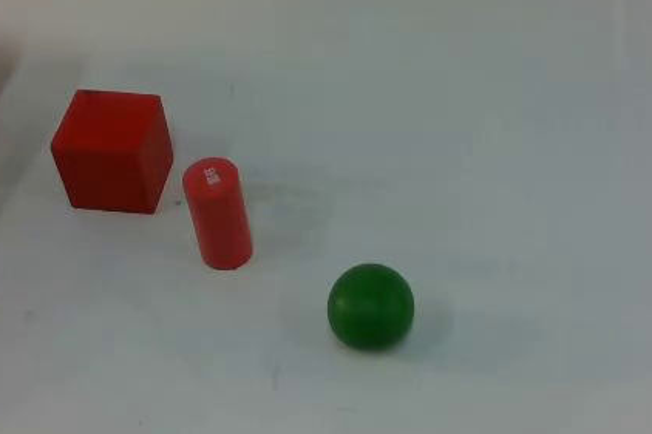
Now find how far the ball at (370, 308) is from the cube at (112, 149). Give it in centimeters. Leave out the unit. 16.8
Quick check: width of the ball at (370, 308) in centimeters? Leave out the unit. 4.2
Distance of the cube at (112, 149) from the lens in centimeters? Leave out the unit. 49.9
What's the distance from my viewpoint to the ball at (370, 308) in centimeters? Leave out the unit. 44.4
